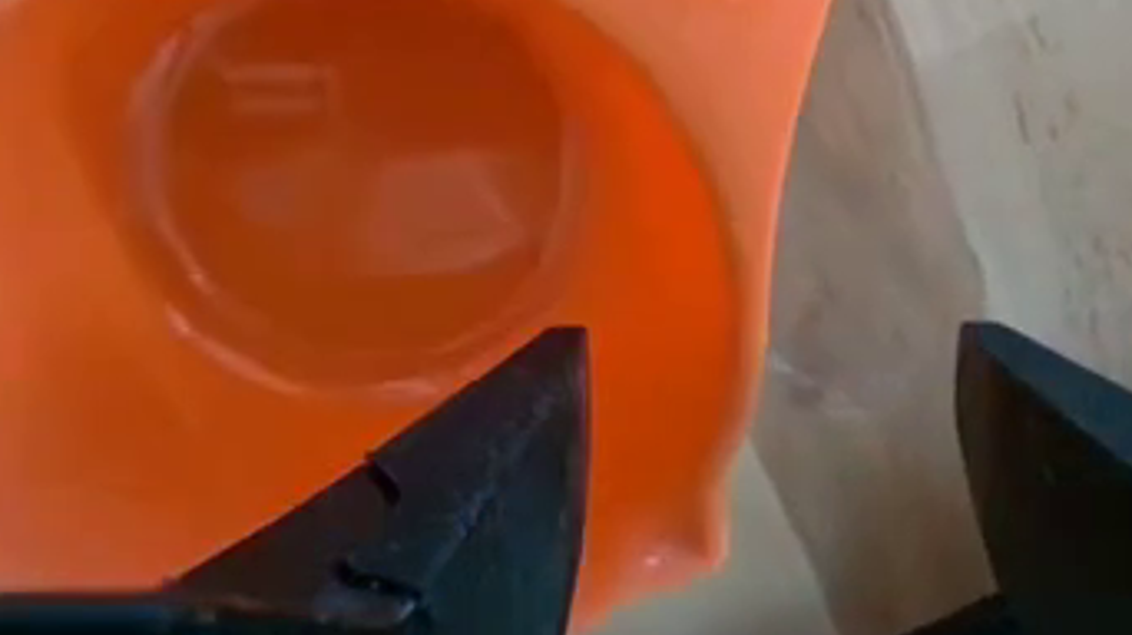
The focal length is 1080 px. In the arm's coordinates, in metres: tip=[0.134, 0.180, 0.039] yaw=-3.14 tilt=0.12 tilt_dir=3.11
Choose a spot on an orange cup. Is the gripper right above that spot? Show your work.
Orange cup: pixel (299, 216)
Where the gripper would land: (784, 359)
Gap right in the picture ~ -0.057 m
Gap up in the picture ~ 0.002 m
Picture right, in the arm's axes = (cos(yaw), sin(yaw)) = (cos(-3.14), sin(-3.14)) = (-1.000, -0.002)
Picture up, in the arm's axes = (-sin(yaw), cos(yaw)) = (0.002, -1.000)
Move = gap right * picture right + gap up * picture up = -0.057 * (-1.000, -0.002) + 0.002 * (0.002, -1.000) = (0.057, -0.002) m
Goal = tip + move = (0.134, 0.180) + (0.057, -0.002) = (0.191, 0.178) m
Length of the move = sqrt(0.057**2 + (-0.002)**2) = 0.057 m
Lined up (within 0.02 m)? 0.057 >= 0.02, so no
